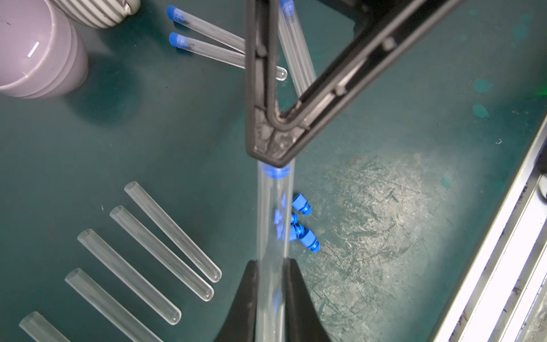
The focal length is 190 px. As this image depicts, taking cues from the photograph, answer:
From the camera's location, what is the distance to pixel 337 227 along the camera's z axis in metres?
0.211

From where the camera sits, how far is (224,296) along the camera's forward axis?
0.211 metres

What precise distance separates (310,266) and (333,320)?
55 mm

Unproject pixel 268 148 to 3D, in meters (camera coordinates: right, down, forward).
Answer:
(-0.001, -0.006, 0.067)

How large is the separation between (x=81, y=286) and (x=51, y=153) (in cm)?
16.4

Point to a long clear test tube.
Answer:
(271, 201)

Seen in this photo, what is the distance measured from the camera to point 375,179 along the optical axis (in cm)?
21.4

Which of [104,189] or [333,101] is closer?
[333,101]

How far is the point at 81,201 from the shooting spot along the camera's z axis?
0.238 metres

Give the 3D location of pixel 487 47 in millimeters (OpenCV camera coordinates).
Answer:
(251, -131, 222)

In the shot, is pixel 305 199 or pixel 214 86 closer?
pixel 305 199

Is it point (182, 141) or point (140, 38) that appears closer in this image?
point (182, 141)

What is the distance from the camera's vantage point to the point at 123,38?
261 mm

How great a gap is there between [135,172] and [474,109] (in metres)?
0.404

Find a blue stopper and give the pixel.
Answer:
[273, 172]

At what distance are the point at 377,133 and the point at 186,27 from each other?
10.87 inches

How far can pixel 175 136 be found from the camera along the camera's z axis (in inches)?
9.40

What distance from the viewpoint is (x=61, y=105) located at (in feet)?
0.841

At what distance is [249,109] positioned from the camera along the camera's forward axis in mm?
64
